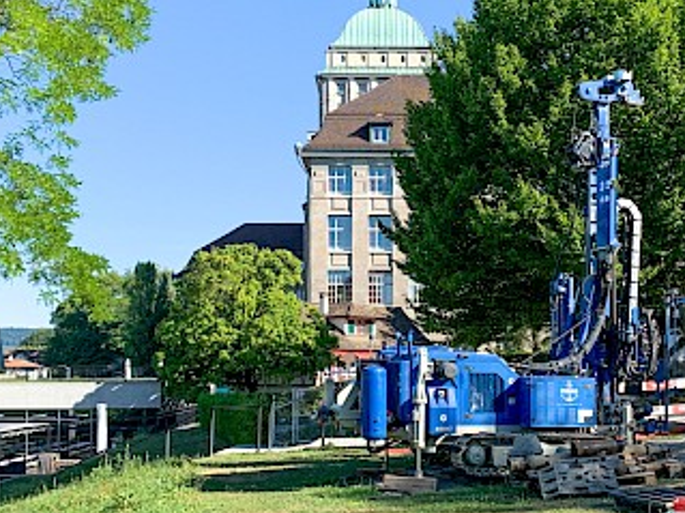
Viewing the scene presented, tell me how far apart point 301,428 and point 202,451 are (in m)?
2.98

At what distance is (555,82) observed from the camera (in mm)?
27198

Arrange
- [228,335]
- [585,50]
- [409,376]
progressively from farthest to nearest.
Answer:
[228,335], [585,50], [409,376]

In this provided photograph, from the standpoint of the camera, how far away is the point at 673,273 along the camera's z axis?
27.1 m

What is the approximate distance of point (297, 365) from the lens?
46.3 metres

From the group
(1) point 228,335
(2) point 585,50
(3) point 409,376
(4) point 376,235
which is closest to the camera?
(3) point 409,376

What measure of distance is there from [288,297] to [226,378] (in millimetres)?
4164

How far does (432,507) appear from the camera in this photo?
15012 millimetres

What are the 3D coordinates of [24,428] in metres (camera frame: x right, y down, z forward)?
(-12.42, 6.73, 46.61)

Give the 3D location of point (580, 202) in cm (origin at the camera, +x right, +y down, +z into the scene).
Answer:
(551, -124, 2676)

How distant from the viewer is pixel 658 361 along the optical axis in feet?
61.5

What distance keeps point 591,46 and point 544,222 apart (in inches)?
164

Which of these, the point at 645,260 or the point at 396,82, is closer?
the point at 645,260

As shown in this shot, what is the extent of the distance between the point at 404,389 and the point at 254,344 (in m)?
29.0

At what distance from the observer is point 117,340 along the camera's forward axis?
79.6 meters

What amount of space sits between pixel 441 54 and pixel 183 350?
2153cm

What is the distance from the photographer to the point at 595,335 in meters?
18.6

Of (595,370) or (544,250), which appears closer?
(595,370)

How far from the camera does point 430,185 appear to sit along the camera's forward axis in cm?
3002

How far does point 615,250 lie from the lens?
18719mm

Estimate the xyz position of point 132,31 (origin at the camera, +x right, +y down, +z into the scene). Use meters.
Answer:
(-3.59, -3.85, 20.20)

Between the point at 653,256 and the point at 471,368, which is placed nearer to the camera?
the point at 471,368

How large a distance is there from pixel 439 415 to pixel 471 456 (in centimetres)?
78
